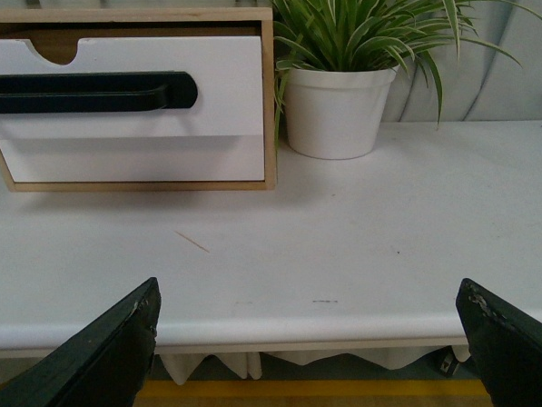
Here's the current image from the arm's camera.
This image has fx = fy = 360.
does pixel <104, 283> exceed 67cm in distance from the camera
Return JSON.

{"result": false}

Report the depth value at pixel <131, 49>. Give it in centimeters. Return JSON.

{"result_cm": 27.7}

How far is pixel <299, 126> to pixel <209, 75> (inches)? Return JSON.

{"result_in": 10.6}

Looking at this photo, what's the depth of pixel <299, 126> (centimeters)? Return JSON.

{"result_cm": 53.8}

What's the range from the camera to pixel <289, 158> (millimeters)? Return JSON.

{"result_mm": 554}

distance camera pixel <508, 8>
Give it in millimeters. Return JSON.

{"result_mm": 572}

